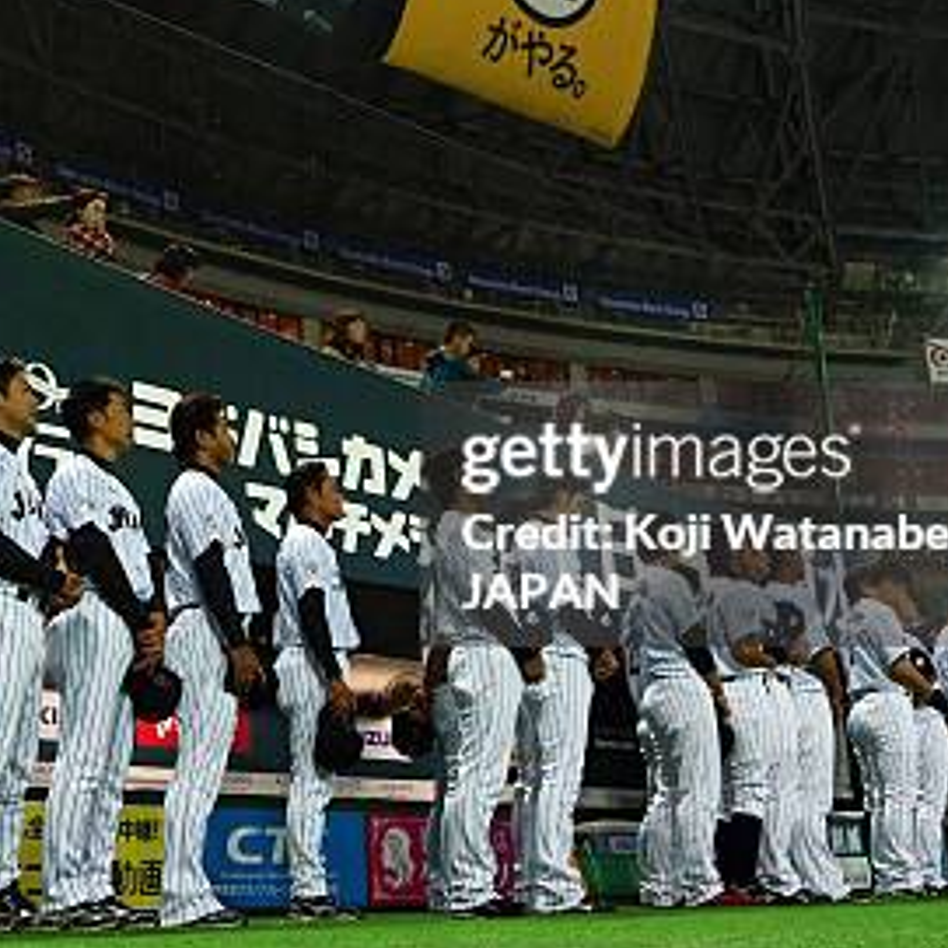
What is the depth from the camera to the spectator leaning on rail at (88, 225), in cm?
1003.9
